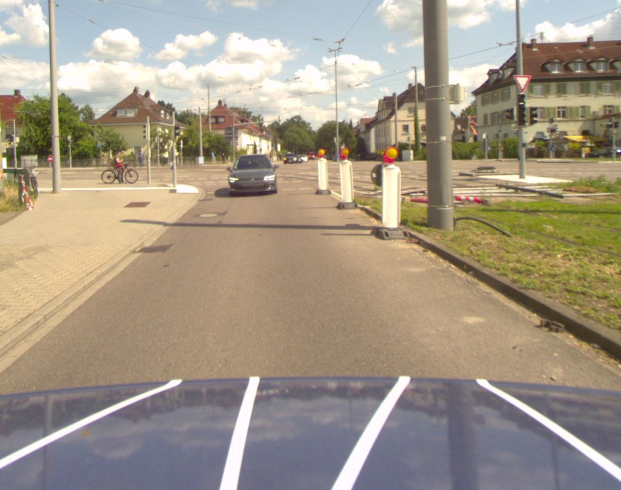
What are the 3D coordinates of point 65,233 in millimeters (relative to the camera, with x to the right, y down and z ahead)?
(-5400, -200, 9199)

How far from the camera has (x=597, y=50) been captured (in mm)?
62179

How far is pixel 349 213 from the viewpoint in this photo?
11081 mm

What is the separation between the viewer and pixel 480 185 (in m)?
18.4

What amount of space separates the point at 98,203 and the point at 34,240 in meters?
5.97

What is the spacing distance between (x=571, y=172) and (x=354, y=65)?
1332cm

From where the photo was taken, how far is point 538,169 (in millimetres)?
28318

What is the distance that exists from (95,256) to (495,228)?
7.60m

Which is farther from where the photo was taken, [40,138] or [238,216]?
[40,138]

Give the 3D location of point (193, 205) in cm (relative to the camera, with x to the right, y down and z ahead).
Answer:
(-396, -130, 1438)

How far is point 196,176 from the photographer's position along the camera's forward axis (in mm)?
27359

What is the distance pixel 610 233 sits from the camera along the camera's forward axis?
9163 millimetres

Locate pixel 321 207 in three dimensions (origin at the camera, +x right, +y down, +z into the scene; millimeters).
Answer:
(206, -1086, 12631)

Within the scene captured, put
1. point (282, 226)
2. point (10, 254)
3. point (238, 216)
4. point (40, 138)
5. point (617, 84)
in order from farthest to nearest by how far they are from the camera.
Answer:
point (617, 84), point (40, 138), point (238, 216), point (282, 226), point (10, 254)

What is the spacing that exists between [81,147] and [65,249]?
193 feet

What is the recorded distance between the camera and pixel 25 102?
51148 mm

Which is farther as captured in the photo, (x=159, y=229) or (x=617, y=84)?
(x=617, y=84)

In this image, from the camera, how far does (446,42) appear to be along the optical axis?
7.60m

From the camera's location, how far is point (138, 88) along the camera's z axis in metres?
61.2

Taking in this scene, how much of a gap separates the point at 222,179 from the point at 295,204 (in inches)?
490

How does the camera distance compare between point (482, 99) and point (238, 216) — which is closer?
point (238, 216)

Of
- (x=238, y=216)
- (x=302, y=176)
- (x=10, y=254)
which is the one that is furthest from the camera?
(x=302, y=176)

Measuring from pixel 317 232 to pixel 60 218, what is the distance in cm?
706
